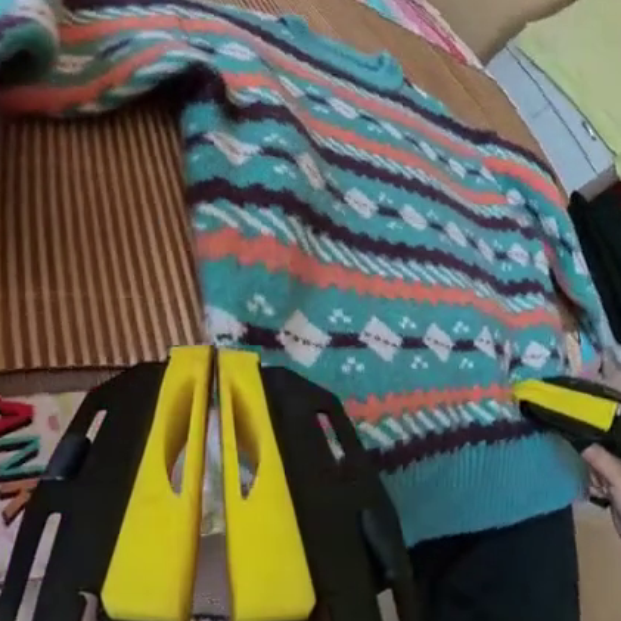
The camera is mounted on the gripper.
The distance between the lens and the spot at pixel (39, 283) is 0.221 m.
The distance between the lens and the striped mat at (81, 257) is 0.246 m.
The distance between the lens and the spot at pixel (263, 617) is 0.056 m.
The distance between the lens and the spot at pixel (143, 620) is 0.051 m.
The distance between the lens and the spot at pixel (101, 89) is 0.285 m.
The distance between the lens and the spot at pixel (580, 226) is 0.890 m.
